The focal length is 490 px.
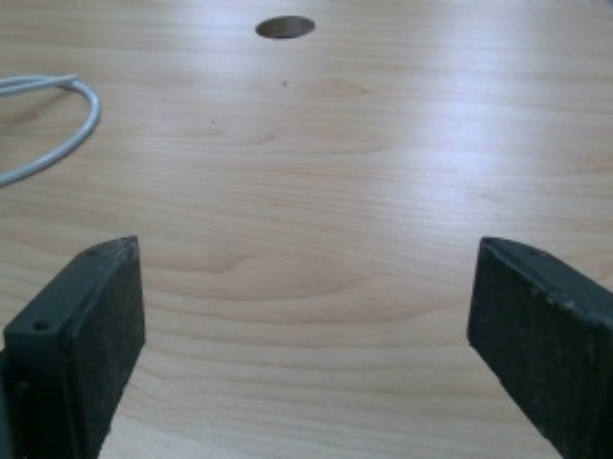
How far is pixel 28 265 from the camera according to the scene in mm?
220

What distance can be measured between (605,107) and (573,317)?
0.908 feet

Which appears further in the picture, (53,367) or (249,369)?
(249,369)

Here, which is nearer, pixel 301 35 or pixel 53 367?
pixel 53 367

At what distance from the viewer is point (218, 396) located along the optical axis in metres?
0.171

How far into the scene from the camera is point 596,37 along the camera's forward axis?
1.219 feet

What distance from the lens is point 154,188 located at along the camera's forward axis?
0.846 ft

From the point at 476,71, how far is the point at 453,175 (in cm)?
11.8

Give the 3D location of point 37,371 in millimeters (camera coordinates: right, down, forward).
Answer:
(-37, 20, 64)

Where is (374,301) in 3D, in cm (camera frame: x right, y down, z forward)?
(2.7, 2.9, 20.1)

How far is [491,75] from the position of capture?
335mm

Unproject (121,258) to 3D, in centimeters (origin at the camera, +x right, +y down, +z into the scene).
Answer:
(-3.5, 0.5, 8.9)

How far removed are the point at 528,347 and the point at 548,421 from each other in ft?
0.039

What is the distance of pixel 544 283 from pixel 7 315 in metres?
0.205

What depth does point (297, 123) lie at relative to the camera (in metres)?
0.299

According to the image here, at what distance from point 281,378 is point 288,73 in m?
0.236

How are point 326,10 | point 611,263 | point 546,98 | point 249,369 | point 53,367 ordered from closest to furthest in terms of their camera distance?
point 53,367
point 249,369
point 611,263
point 546,98
point 326,10

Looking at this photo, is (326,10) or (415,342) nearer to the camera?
(415,342)

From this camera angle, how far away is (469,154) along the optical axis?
10.68 inches

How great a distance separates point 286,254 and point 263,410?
7.4 centimetres

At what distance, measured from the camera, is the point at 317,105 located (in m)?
0.315

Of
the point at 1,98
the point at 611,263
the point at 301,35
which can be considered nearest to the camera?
the point at 611,263

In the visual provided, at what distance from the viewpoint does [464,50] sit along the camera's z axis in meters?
0.363
